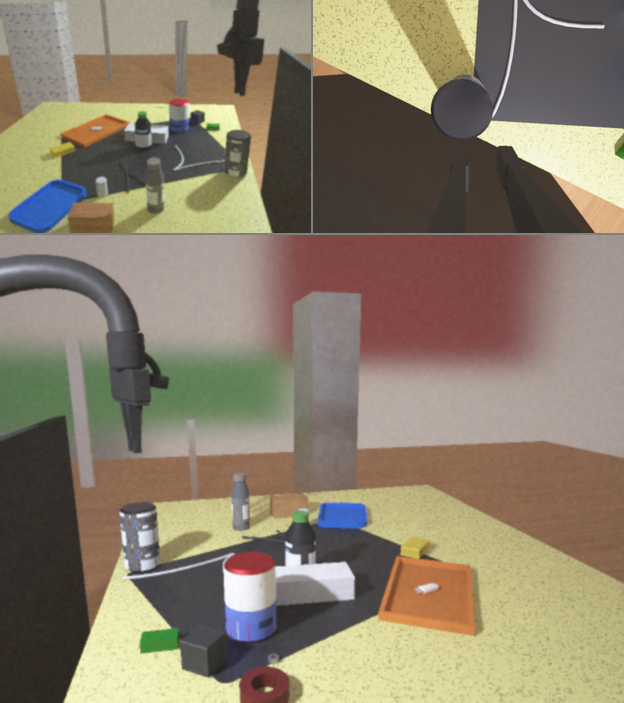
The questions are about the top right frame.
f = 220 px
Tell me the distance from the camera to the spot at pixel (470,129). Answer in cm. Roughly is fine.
23 centimetres
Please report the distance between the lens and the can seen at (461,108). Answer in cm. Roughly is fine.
22 centimetres
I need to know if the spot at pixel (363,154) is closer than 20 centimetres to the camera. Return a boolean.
False
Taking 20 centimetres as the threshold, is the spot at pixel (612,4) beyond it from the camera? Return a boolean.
True
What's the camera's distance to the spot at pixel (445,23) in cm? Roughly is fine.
32 centimetres
